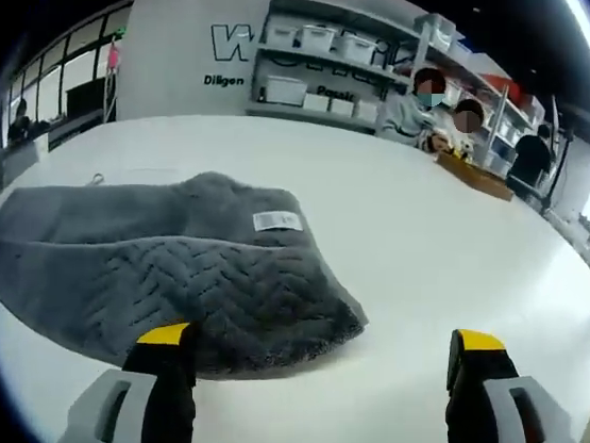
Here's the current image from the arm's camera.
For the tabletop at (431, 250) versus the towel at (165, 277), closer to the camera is the towel.
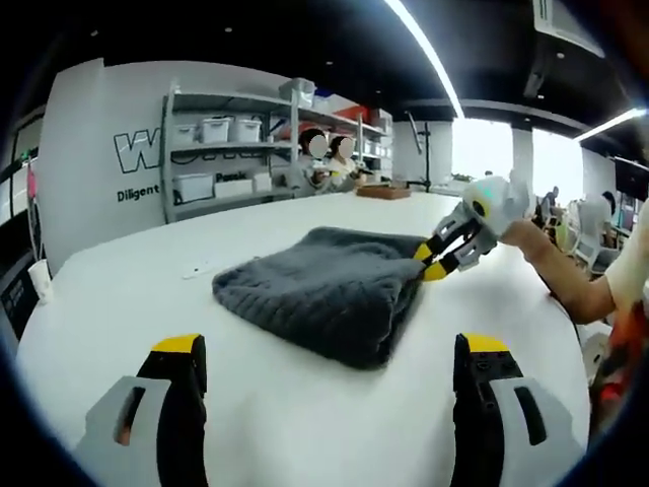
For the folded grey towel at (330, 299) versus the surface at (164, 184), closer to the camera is the folded grey towel at (330, 299).
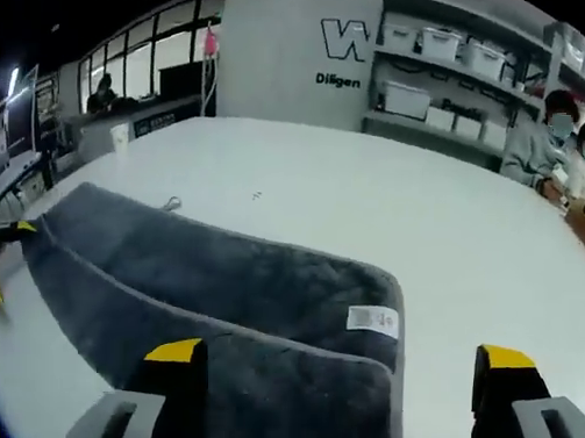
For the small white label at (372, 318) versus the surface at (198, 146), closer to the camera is the small white label at (372, 318).
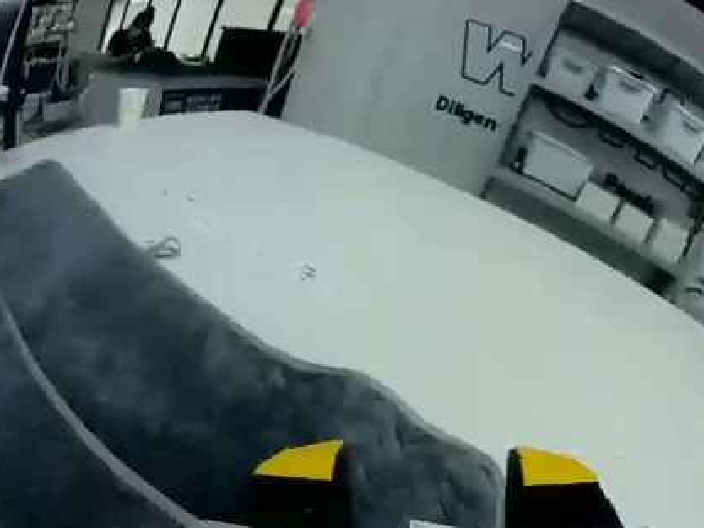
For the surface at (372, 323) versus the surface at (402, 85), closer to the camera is the surface at (372, 323).
